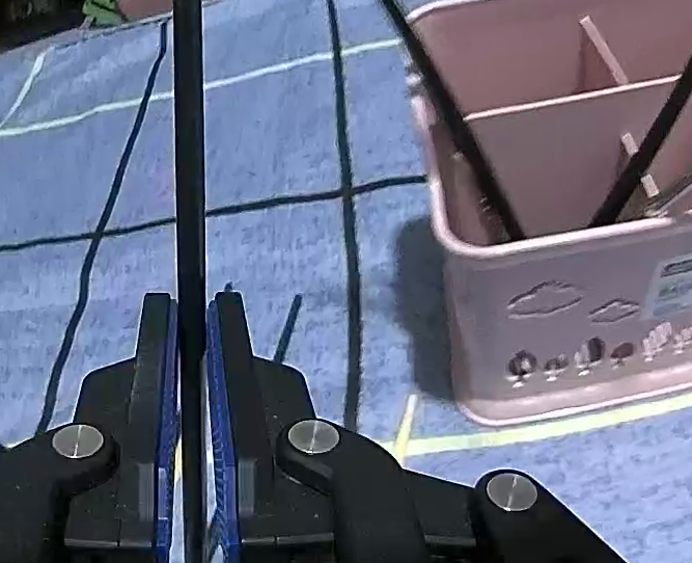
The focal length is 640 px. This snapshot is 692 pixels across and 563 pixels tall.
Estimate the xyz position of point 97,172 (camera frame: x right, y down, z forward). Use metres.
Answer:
(-0.181, -0.077, 0.436)

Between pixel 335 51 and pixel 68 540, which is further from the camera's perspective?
pixel 335 51

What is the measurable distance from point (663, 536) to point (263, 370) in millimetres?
199

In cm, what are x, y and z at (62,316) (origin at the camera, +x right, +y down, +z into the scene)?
(-16.5, 2.4, 35.1)

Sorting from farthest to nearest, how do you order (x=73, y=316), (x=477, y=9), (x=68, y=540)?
(x=73, y=316)
(x=477, y=9)
(x=68, y=540)

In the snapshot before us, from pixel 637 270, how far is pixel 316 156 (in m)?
0.241

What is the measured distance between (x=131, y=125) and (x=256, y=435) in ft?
1.425

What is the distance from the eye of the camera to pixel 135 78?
1.679 feet

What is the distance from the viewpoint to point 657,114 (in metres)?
0.200

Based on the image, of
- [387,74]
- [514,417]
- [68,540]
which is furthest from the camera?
[387,74]

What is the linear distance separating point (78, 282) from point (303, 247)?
141mm

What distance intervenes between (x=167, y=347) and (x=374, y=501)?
0.045 m

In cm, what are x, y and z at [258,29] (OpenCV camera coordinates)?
(-7.0, -21.5, 51.4)

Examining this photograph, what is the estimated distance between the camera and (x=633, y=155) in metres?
0.194

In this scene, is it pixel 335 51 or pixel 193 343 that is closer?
pixel 193 343

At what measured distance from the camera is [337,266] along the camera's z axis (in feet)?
1.093

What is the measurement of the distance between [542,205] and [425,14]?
0.270 feet

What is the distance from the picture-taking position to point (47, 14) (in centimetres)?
128.1

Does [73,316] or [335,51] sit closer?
[73,316]

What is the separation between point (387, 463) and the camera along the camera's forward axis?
83 mm

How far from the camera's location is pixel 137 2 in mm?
1190

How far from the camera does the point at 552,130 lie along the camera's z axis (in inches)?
8.09

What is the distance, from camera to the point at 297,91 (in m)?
0.442
